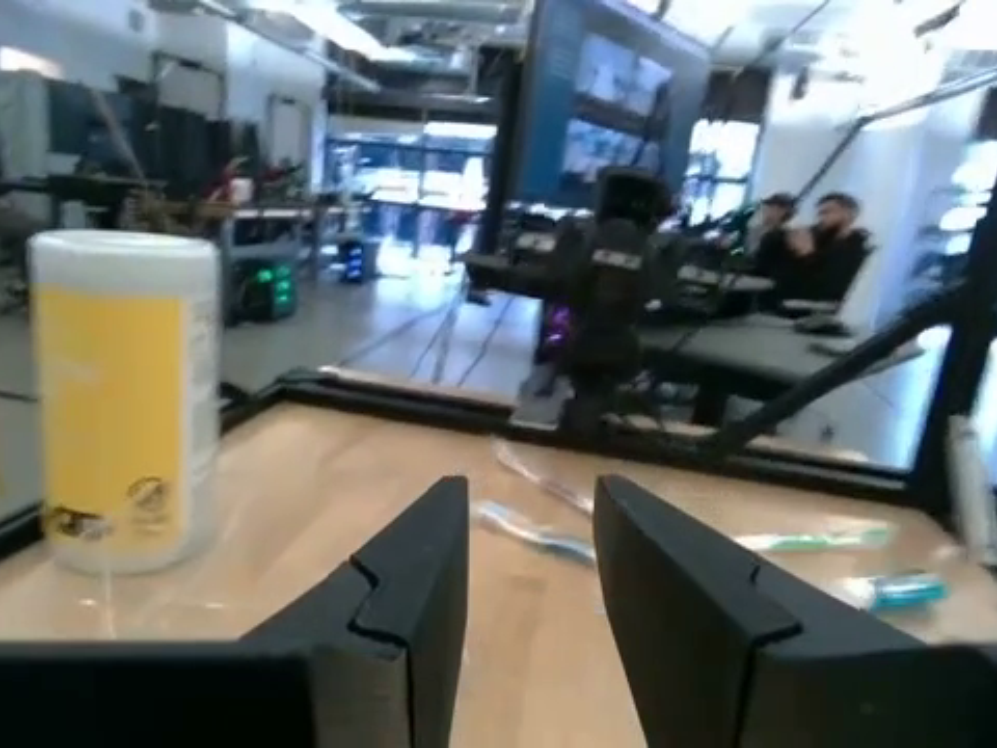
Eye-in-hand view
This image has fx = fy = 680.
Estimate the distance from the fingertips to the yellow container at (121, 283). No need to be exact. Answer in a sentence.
The yellow container is located 35 centimeters from the end effector's fingertips.

